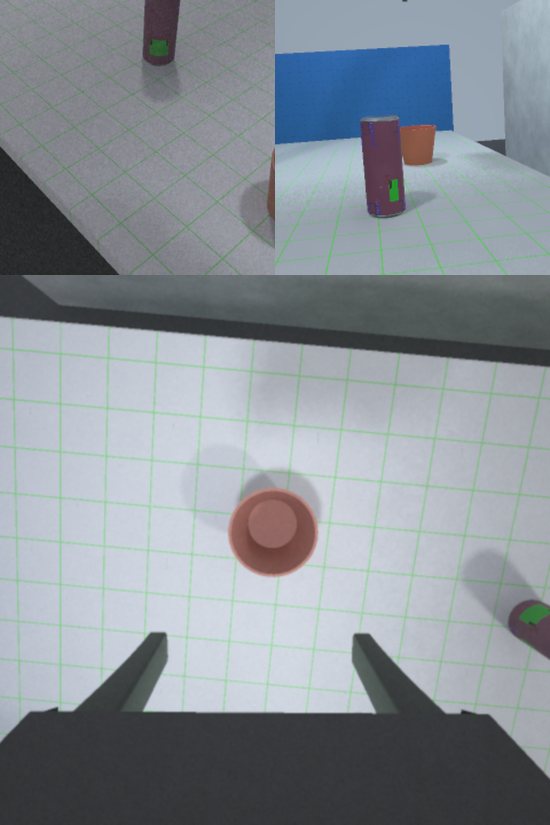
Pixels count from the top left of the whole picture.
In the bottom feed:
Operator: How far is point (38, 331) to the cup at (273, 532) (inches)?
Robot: 13.6 inches
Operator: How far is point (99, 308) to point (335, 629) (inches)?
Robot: 39.5 inches
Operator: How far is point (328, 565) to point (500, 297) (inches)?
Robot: 26.6 inches
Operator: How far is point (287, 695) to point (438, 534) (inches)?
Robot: 10.9 inches
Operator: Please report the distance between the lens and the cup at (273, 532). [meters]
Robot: 0.495 meters
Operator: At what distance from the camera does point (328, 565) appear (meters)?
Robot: 0.507 meters
